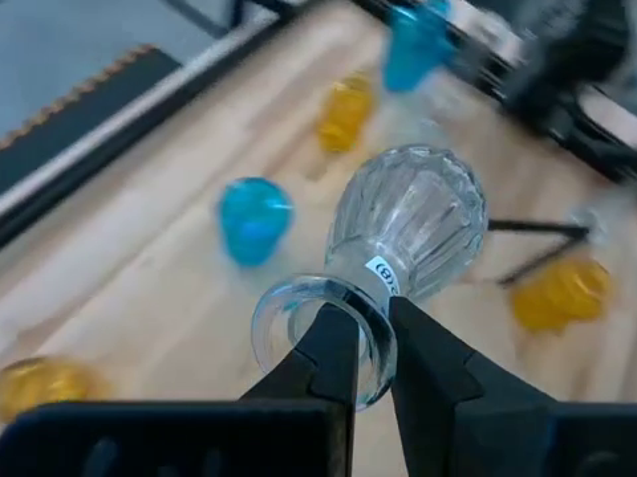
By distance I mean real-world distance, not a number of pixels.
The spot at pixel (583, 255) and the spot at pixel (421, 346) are 61.0 cm apart.
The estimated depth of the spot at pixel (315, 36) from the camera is 64.5 cm.
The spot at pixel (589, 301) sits 43.4 cm from the camera.
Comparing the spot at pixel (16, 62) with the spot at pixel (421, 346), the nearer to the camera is the spot at pixel (421, 346).
